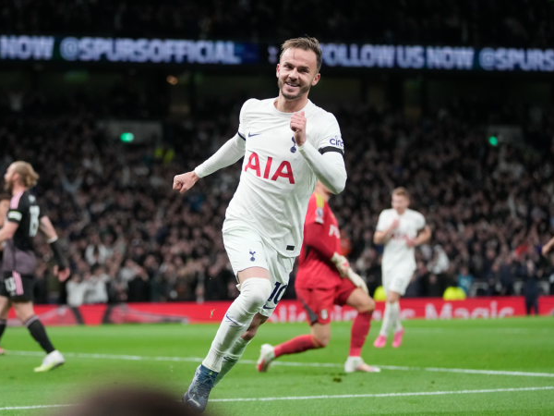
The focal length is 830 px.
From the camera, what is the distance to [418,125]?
3560 centimetres

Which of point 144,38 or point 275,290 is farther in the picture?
point 144,38

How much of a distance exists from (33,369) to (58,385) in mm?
2096

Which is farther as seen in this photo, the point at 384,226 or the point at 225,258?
the point at 225,258

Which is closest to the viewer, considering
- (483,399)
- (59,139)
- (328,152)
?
(328,152)

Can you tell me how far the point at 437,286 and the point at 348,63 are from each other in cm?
958

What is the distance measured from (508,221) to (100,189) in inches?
568

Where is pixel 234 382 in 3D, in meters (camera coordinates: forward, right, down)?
(8.76, -0.44, 1.83)

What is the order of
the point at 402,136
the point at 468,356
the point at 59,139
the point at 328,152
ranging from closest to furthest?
the point at 328,152 < the point at 468,356 < the point at 59,139 < the point at 402,136

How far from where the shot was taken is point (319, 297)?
9.34 m

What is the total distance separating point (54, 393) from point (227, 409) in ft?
6.20

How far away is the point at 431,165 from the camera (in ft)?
107

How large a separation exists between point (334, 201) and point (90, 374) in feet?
69.0

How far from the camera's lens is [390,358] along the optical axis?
458 inches

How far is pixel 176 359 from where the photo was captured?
11569 millimetres

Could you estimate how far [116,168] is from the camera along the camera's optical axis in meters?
28.9

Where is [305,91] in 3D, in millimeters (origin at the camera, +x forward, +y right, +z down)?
(6110, 207, -858)

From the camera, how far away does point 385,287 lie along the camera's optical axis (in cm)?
1420

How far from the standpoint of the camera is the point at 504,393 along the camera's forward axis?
24.3 feet

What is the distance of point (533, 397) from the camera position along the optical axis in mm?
7088

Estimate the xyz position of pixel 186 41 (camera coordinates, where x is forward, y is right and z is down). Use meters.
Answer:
(29.65, -3.21, -5.94)

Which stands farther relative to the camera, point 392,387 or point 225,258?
point 225,258

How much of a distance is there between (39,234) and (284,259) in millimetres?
19865
